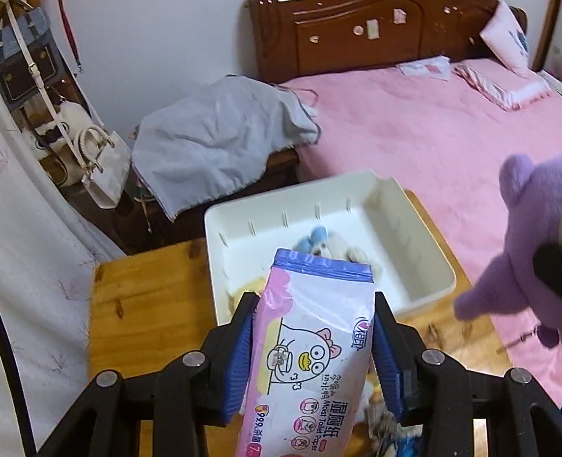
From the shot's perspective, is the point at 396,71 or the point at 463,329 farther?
the point at 396,71

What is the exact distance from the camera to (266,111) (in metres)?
0.842

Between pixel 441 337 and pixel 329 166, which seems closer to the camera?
pixel 441 337

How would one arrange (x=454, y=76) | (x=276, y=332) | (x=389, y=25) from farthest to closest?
(x=454, y=76) > (x=389, y=25) > (x=276, y=332)

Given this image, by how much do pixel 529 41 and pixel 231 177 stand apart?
2506mm

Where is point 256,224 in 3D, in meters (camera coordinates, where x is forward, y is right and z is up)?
(0.518, -0.042, 0.006)

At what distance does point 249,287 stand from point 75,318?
1.428 feet

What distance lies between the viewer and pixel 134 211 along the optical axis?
1.129 metres

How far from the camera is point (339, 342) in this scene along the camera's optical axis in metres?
0.094

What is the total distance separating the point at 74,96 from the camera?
0.666 metres

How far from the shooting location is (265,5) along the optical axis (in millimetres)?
840

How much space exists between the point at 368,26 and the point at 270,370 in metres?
1.301

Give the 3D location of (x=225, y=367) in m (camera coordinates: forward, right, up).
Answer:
(0.073, -0.015, -0.037)

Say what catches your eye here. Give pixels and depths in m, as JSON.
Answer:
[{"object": "light wooden table", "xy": [147, 289], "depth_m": 0.488}, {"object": "white plastic tray", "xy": [413, 240], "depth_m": 0.439}, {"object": "pink quilted bed", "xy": [433, 141], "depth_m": 0.827}, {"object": "pink-and-white wet-wipe packet", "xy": [310, 362], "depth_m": 0.092}]

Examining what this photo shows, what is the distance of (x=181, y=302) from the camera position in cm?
46.7

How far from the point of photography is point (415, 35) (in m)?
1.068

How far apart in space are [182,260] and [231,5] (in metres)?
0.944

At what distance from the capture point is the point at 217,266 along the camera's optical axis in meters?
0.436
